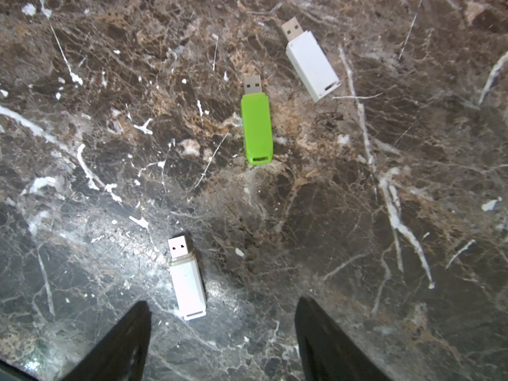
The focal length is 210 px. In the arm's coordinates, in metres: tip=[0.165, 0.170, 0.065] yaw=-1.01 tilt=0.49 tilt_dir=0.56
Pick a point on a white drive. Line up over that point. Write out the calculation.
White drive: at (310, 60)
Going straight down, the gripper lands at: (225, 267)
Gap right in the picture ~ 0.056 m
Gap up in the picture ~ 0.132 m
Picture right, in the arm's axes = (cos(yaw), sin(yaw)) = (cos(-1.01), sin(-1.01)) = (0.532, -0.847)
Picture up, in the arm's axes = (-sin(yaw), cos(yaw)) = (0.847, 0.532)
Move = gap right * picture right + gap up * picture up = 0.056 * (0.532, -0.847) + 0.132 * (0.847, 0.532) = (0.142, 0.023) m
Target = tip + move = (0.165, 0.170) + (0.142, 0.023) = (0.307, 0.193) m
Length of the move = sqrt(0.142**2 + 0.023**2) = 0.144 m
Lined up to begin with (within 0.02 m)? 0.144 >= 0.02, so no
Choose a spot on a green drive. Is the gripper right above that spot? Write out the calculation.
Green drive: at (256, 127)
Going straight down, the gripper lands at: (225, 267)
Gap right in the picture ~ 0.020 m
Gap up in the picture ~ 0.090 m
Picture right, in the arm's axes = (cos(yaw), sin(yaw)) = (cos(-1.01), sin(-1.01)) = (0.532, -0.847)
Picture up, in the arm's axes = (-sin(yaw), cos(yaw)) = (0.847, 0.532)
Move = gap right * picture right + gap up * picture up = 0.020 * (0.532, -0.847) + 0.090 * (0.847, 0.532) = (0.087, 0.031) m
Target = tip + move = (0.165, 0.170) + (0.087, 0.031) = (0.252, 0.201) m
Length of the move = sqrt(0.087**2 + 0.031**2) = 0.092 m
Lined up (within 0.02 m)? 0.092 >= 0.02, so no
